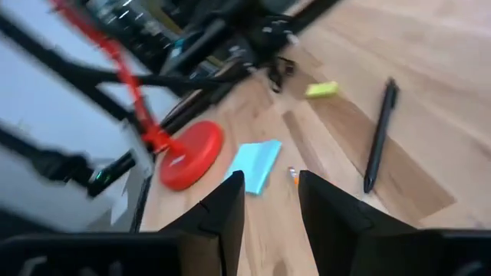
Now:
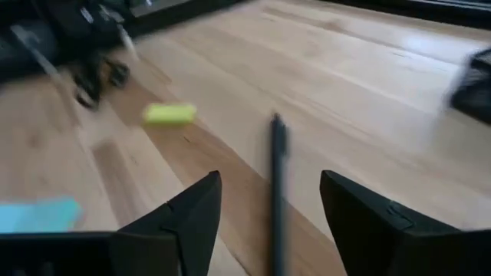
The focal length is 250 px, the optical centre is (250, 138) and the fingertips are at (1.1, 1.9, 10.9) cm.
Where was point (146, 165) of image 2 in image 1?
[309, 121]
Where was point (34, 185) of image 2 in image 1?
[260, 135]
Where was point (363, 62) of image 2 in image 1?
out of view
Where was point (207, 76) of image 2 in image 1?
[347, 55]
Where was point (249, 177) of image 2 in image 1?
[367, 124]
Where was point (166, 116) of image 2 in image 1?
[319, 91]
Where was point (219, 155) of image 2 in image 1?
[350, 112]
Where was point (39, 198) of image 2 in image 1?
[263, 141]
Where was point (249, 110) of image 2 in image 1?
[375, 78]
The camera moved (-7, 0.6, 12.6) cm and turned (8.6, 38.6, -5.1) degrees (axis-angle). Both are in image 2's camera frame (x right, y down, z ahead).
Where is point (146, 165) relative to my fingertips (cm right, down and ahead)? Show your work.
Match in image 1: (309, 121)
Lens distortion: small, but the shift is too small to rely on once the turn is undone
Depth by eye ≈ 18.4 cm
Right of the camera = (x - centre x) × depth / focal length = (146 - 250) × 18.4 / 250 = -7.7 cm
Down from the camera = (y - centre y) × depth / focal length = (165 - 138) × 18.4 / 250 = 2.0 cm
From the fingertips = (right, down, depth) - fingertips = (-7.7, 2.0, 18.4) - (1.1, 1.9, 10.9) = (-8.8, 0.1, 7.5) cm
Would closing now pinch that exact spot? no
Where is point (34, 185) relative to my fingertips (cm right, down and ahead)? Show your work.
Match in image 1: (260, 135)
Lens distortion: small, but the shift is too small to rely on once the turn is undone
Depth by eye ≈ 18.1 cm
Right of the camera ≈ -15.9 cm
Down from the camera ≈ 3.5 cm
From the fingertips = (right, down, depth) - fingertips = (-15.9, 3.5, 18.1) - (1.1, 1.9, 10.9) = (-17.0, 1.6, 7.2) cm
Would closing now pinch that exact spot? no
